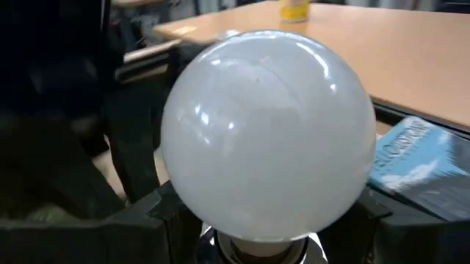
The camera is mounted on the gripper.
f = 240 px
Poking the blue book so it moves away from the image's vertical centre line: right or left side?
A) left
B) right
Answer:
A) left
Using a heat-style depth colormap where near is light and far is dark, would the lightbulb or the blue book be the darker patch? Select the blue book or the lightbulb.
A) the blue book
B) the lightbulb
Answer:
A) the blue book
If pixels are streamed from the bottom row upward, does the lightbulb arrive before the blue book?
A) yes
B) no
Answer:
B) no
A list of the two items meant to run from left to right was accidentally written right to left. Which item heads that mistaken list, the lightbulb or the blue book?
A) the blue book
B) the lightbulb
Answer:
A) the blue book
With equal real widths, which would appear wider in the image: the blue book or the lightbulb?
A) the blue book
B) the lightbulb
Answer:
B) the lightbulb
